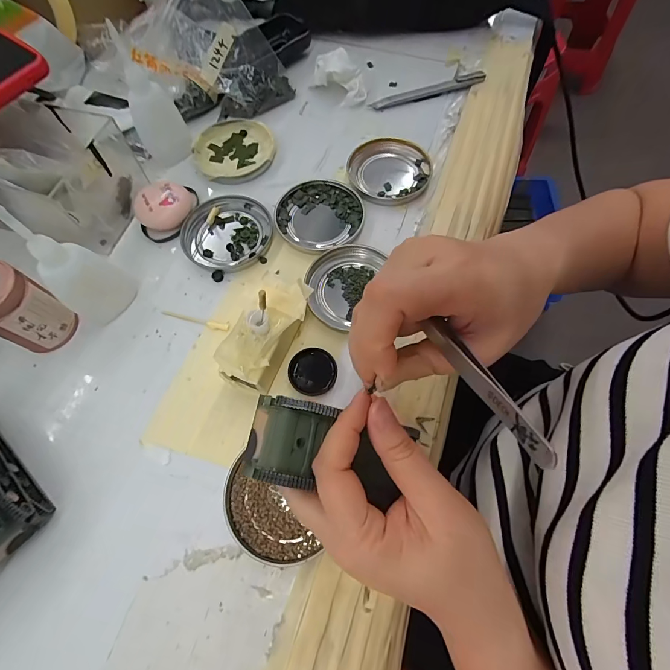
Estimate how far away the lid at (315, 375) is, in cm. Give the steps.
Edges: (287, 372), (337, 372)
Physical span ≈ 3.8 cm
Span in pixels = 337 - 287 = 50 px
Focal length ≈ 360 px
Distance from the camera = focal length × physical span / span in pixels = 360 × 3.8 / 50 = 27.4 cm
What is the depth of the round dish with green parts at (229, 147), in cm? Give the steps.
Edges: (192, 151), (276, 151)
Physical span ≈ 8.4 cm
Span in pixels = 276 - 192 = 84 px
Distance from the camera = focal length × physical span / span in pixels = 360 × 8.4 / 84 = 36.0 cm
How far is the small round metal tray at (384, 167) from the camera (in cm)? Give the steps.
Edges: (346, 170), (432, 170)
Physical span ≈ 8.3 cm
Span in pixels = 432 - 346 = 86 px
Distance from the camera = focal length × physical span / span in pixels = 360 × 8.3 / 86 = 34.7 cm
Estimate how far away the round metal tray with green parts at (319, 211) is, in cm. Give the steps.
Edges: (274, 216), (364, 216)
Physical span ≈ 8.1 cm
Span in pixels = 364 - 274 = 90 px
Distance from the camera = focal length × physical span / span in pixels = 360 × 8.1 / 90 = 32.4 cm
